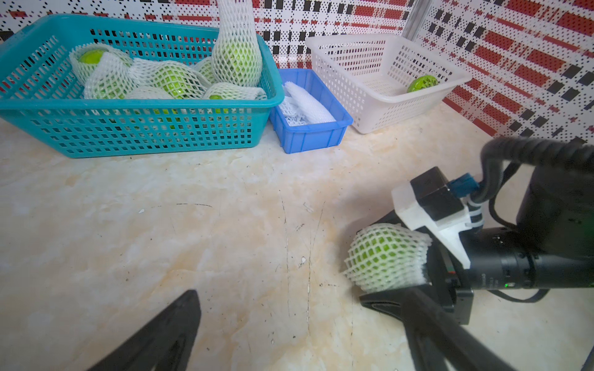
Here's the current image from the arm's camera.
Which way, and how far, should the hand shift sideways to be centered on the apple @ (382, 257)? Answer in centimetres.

9.0 cm to the right

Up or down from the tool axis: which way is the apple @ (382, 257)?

down

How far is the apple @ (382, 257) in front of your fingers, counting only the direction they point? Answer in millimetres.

108 mm

